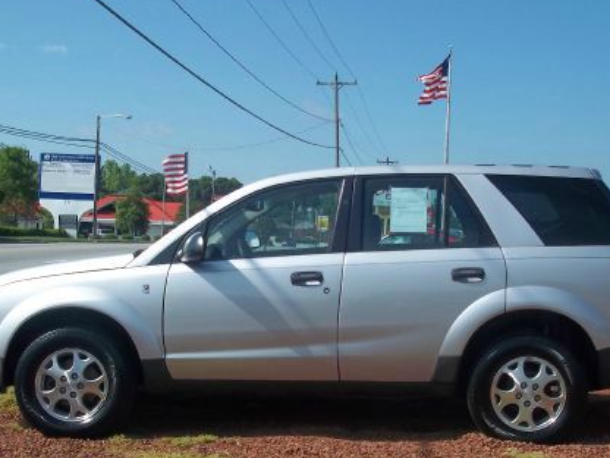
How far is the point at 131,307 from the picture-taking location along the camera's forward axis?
16.9 ft

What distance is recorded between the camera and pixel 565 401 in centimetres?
488

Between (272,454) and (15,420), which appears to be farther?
(15,420)

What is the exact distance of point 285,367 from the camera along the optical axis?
5.10 meters

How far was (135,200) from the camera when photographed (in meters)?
80.5

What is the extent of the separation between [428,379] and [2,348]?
2732 mm

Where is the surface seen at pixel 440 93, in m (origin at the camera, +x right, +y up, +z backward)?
(4.90, 4.89, -29.12)

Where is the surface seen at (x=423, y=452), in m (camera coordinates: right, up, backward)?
(0.71, -1.35, -4.80)

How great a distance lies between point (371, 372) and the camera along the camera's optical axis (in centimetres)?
509

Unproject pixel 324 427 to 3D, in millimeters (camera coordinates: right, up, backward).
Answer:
(133, -1338, -5395)

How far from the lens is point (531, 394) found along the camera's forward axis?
16.1 ft

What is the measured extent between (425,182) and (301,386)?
156 centimetres

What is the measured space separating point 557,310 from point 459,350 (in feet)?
2.15

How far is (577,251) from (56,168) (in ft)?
212

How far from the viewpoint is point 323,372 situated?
5.11 meters

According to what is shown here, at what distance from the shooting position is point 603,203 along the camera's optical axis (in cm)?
522

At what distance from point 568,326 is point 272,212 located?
6.74 feet

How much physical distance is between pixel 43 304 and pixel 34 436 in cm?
85

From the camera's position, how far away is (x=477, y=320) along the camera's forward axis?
4946 mm
